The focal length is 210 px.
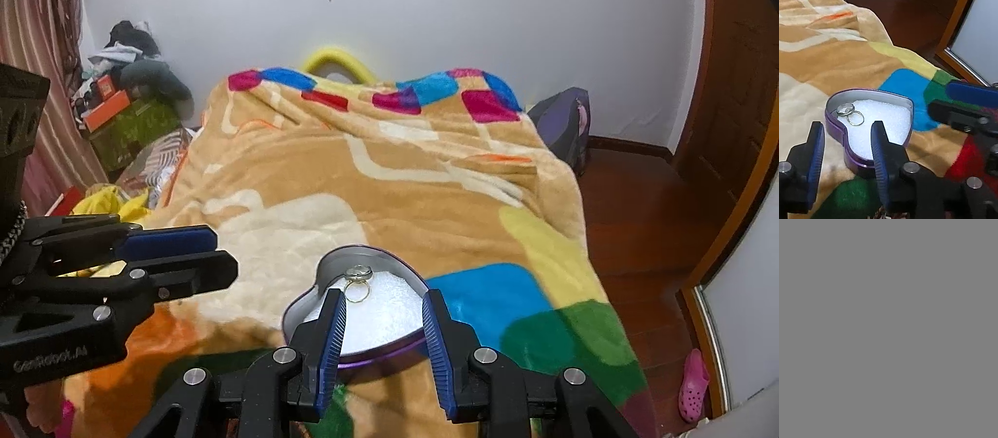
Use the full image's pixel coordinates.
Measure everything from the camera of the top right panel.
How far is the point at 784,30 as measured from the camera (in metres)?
0.302

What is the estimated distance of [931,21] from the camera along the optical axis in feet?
5.517

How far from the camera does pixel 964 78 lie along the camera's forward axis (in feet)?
4.190

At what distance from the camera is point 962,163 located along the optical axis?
0.236 metres

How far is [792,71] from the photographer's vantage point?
0.263 m

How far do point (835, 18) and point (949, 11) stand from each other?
1.604 meters

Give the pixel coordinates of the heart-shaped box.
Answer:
(868, 124)

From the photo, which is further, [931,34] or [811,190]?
[931,34]

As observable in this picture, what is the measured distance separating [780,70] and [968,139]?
26.8 cm

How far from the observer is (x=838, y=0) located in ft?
1.821

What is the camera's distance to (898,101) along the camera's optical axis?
0.822 ft

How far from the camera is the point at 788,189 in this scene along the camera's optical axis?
0.071 metres

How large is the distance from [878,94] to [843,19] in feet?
0.927

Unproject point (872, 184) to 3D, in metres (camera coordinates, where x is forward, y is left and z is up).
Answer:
(0.206, 0.014, -0.078)

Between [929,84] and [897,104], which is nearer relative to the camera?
[897,104]

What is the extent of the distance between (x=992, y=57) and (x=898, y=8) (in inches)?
39.26

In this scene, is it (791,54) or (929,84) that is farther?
(929,84)

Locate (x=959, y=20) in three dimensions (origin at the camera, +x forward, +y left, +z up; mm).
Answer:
(1094, -433, 490)
